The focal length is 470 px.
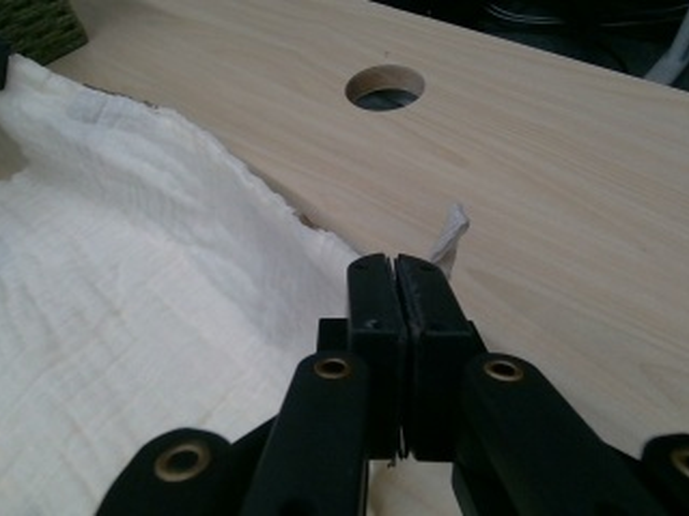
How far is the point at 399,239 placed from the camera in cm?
22.0

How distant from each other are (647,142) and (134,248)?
0.27 metres

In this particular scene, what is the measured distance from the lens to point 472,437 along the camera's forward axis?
6.9 cm

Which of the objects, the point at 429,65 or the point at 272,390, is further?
the point at 429,65

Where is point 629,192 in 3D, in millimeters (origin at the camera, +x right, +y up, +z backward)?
(134, 31, -218)

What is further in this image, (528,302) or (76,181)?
(76,181)

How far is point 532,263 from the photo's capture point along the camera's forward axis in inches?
7.96

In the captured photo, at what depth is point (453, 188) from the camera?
0.23 m

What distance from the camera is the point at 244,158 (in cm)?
26.7

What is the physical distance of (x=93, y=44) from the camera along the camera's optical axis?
0.38 m

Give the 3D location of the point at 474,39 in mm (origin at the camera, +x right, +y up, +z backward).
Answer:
(86, 144, -307)

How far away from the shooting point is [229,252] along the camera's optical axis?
0.21m

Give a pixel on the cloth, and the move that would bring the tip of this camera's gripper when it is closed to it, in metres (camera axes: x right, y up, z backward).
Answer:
[50,323], offset (-0.146, -0.022, -0.104)

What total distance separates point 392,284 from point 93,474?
15.1 cm

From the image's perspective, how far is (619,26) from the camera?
134.5cm

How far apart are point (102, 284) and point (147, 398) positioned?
0.228ft

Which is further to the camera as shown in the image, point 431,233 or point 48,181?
point 48,181

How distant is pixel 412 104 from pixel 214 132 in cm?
12.1
